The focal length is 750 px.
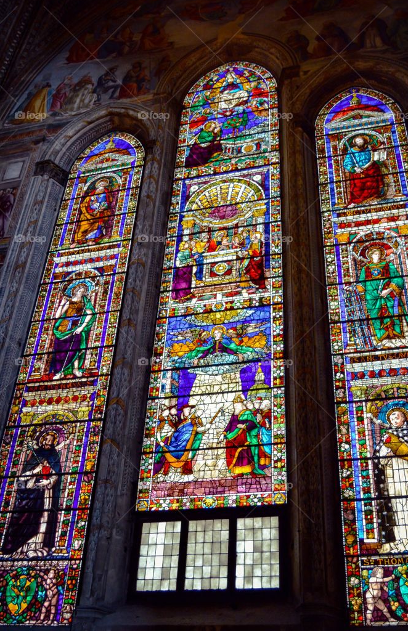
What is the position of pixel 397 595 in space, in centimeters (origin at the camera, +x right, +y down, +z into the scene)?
(198, 285, 757)

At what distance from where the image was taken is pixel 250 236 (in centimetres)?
1120

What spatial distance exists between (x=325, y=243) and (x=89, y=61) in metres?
7.42

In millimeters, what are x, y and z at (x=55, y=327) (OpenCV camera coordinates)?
(-2201, 179, 11227)

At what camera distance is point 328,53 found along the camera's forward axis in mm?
13253

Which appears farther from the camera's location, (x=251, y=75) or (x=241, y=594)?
(x=251, y=75)

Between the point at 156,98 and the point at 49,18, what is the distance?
3.89 m

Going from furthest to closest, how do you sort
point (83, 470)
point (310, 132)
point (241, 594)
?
1. point (310, 132)
2. point (83, 470)
3. point (241, 594)

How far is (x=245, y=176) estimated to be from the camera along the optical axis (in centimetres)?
1207

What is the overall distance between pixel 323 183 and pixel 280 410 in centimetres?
412

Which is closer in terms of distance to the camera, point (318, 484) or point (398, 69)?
point (318, 484)

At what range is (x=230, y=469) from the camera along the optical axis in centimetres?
891

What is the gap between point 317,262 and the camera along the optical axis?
1043cm

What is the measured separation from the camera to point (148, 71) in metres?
14.5

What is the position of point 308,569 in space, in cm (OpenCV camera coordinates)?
(108, 263, 772)

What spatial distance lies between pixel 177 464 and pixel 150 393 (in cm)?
119

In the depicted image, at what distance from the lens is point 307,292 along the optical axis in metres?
9.99

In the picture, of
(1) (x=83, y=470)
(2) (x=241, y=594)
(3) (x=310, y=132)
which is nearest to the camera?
(2) (x=241, y=594)

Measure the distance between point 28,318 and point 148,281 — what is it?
1958mm

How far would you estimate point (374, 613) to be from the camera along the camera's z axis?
298 inches

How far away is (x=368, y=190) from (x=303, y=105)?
7.31 feet

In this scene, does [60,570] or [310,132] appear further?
[310,132]

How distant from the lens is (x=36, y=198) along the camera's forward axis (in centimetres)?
1291
